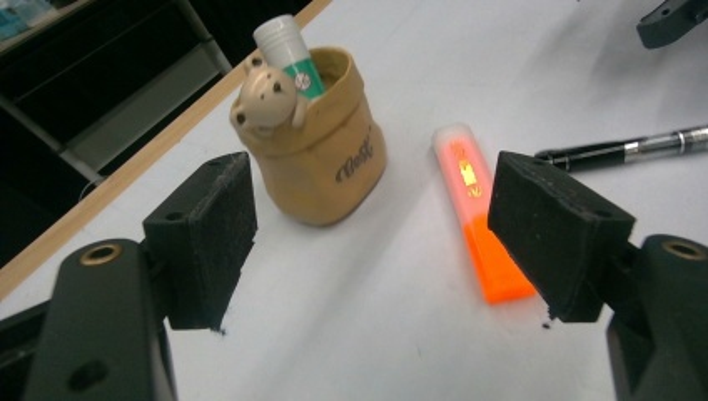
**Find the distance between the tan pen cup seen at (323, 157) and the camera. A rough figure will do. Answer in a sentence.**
The camera is 20 centimetres from the tan pen cup seen at (323, 157).

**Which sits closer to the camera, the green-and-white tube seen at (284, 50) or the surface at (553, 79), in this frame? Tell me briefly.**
Should be the green-and-white tube seen at (284, 50).

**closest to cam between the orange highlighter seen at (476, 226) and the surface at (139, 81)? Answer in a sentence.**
The orange highlighter seen at (476, 226) is nearer.

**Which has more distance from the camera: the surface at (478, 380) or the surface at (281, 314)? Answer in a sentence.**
That's the surface at (281, 314).

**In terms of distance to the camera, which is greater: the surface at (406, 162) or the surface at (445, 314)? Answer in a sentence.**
That's the surface at (406, 162).

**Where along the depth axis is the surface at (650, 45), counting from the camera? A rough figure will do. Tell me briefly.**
Estimated at 19 centimetres.

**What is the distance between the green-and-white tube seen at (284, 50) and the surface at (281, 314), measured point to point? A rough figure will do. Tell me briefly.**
~15 centimetres

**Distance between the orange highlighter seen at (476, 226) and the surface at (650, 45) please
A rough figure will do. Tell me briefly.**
Around 14 centimetres.

